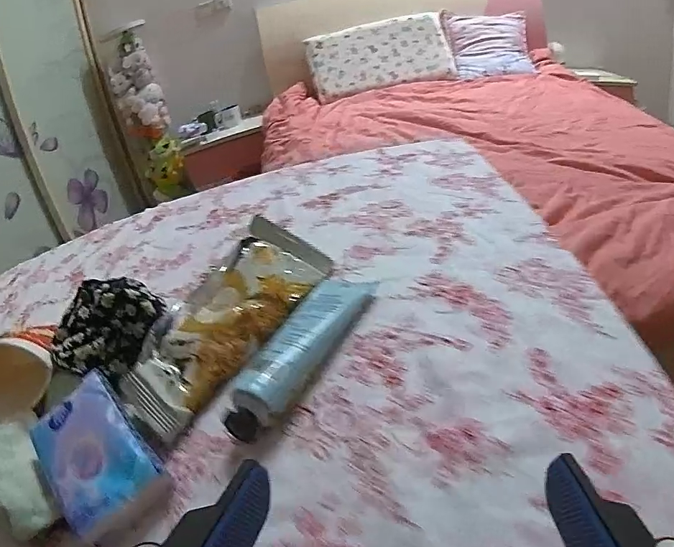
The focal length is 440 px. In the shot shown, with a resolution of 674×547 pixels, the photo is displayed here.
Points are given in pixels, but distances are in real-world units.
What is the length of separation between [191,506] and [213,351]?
0.080 m

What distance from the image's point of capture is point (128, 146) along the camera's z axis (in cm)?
214.1

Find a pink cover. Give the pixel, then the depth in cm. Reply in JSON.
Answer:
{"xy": [591, 169], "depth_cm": 96.4}

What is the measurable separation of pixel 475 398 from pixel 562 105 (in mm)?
1630

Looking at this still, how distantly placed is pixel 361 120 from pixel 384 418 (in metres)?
1.523

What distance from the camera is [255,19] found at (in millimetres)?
1990

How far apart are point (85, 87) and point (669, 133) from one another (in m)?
2.498

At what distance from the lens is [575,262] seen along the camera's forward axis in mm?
241

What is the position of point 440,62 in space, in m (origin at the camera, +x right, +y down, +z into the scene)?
(0.446, -1.030, 1.922)

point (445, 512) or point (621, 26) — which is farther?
point (621, 26)

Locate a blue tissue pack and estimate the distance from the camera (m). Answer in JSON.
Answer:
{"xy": [91, 456], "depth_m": 0.164}

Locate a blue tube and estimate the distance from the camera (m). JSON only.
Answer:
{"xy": [299, 348], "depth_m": 0.204}

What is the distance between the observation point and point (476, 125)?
4.389ft

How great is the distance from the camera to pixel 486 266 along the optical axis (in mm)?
255

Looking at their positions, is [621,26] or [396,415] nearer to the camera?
[396,415]

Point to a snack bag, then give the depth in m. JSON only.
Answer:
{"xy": [242, 319], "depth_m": 0.236}

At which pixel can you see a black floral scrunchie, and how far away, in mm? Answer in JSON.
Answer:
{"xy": [105, 319], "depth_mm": 233}

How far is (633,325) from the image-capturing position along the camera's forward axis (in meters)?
0.544

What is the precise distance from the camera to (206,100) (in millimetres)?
2180

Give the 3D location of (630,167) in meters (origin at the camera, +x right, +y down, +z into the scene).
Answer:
(0.726, -0.306, 0.939)

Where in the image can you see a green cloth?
[8, 477]

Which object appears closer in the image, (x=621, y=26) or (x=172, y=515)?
(x=172, y=515)

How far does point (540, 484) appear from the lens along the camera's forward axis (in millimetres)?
137
